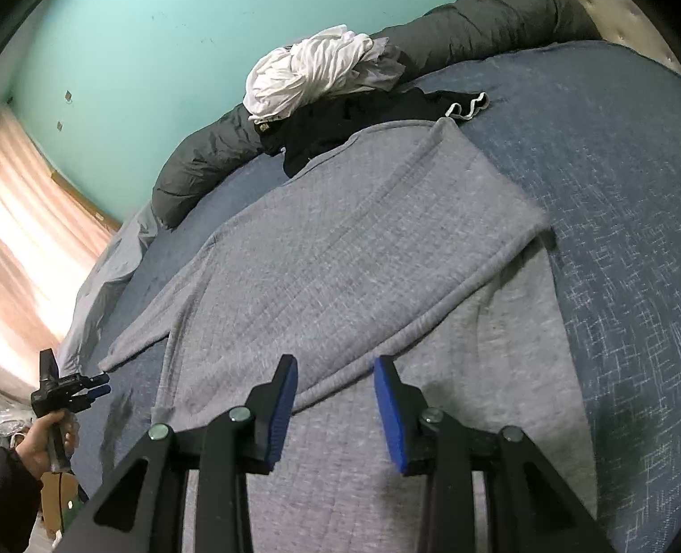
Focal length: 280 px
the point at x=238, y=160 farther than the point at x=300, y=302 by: 22.0 inches
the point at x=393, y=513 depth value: 4.3 inches
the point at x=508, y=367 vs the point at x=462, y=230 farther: The point at x=462, y=230
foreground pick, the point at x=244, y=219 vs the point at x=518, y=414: The point at x=518, y=414
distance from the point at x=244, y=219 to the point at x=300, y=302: 10.8 inches
